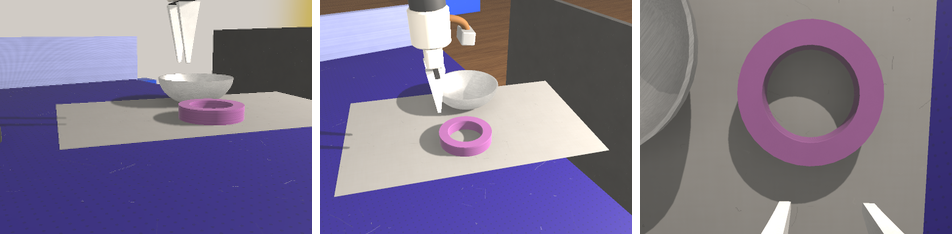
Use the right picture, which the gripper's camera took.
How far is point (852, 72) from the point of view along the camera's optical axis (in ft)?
0.655

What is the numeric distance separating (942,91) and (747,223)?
0.694ft

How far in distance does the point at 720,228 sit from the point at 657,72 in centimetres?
14.9

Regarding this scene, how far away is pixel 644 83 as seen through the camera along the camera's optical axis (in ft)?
0.722

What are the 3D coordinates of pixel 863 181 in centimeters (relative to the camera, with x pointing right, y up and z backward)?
(6.1, -5.9, -22.5)

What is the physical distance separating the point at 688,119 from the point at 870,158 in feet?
0.541

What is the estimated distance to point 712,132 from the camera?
0.742ft

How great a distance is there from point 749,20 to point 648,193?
178 mm

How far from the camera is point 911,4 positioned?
0.206 m

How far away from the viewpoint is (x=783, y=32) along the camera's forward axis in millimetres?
191

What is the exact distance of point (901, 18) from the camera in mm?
208

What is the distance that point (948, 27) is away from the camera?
0.207 metres

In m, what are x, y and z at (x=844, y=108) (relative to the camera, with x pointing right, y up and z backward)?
(0.043, 0.007, -0.219)

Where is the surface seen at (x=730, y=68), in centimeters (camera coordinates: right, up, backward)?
(-5.6, 4.2, -21.9)

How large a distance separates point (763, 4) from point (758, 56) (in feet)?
0.168

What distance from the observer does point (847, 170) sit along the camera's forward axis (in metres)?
0.224

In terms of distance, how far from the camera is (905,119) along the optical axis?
217mm
